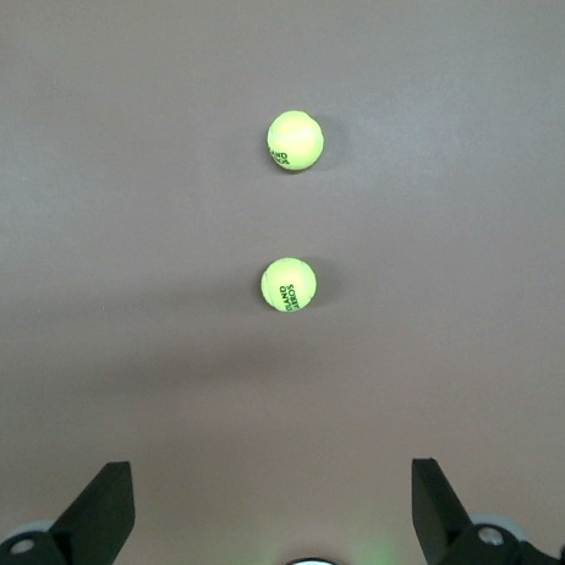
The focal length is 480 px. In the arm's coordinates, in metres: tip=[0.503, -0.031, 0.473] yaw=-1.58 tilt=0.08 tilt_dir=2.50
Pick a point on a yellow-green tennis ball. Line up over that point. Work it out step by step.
Yellow-green tennis ball: at (289, 286)
Going straight down, the gripper lands at: (308, 281)
Offset right in the picture ≈ -0.022 m
Offset up in the picture ≈ -0.004 m
Picture right, in the arm's axes = (cos(yaw), sin(yaw)) = (cos(-1.58), sin(-1.58)) = (-0.009, -1.000)
Picture up, in the arm's axes = (-sin(yaw), cos(yaw)) = (1.000, -0.009)
Move = offset right × picture right + offset up × picture up = -0.022 × (-0.009, -1.000) + (-0.004) × (1.000, -0.009) = (-0.004, 0.022) m
Goal = tip + move = (0.503, -0.031) + (-0.004, 0.022) = (0.499, -0.009) m
Distance to move = √((-0.004)² + 0.022²) = 0.022 m
Lined up before the move (within 0.02 m)? 0.022 ≥ 0.02, so no
